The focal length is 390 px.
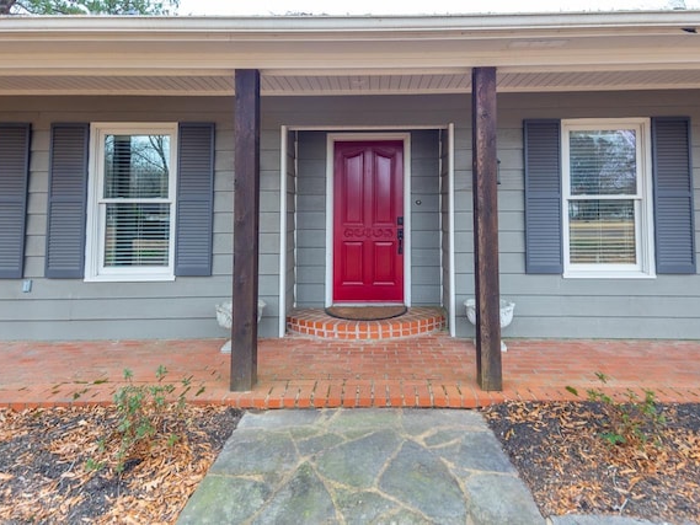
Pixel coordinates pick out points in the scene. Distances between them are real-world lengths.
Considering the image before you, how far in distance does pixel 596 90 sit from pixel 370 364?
9.75ft

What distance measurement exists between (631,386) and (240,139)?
295cm

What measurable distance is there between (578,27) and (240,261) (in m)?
2.44

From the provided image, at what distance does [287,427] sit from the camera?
2.13 meters

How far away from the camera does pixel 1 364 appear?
3040mm

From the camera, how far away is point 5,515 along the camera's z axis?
157 centimetres

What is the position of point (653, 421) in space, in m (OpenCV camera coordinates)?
(1.52, 0.79, 1.91)

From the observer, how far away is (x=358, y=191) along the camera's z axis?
420 centimetres

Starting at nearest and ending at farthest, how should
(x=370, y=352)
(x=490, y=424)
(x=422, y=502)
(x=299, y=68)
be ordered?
(x=422, y=502), (x=490, y=424), (x=299, y=68), (x=370, y=352)

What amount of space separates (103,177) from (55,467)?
2.70m

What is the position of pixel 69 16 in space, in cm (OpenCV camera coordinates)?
(-163, -143, 234)

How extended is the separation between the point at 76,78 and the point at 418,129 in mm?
2938

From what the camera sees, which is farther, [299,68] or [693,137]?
[693,137]

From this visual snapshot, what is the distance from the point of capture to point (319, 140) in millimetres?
4150

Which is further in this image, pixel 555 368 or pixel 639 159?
pixel 639 159

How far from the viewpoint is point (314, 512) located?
1531mm

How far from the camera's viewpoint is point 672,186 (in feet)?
11.1

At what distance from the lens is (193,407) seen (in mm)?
2347

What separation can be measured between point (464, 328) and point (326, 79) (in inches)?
95.4

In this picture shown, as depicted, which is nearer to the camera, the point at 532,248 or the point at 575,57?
the point at 575,57

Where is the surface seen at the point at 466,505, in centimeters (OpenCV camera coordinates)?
(46, 96, 154)

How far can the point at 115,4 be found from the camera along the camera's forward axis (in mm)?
6231

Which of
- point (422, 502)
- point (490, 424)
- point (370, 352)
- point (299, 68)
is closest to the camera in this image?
point (422, 502)
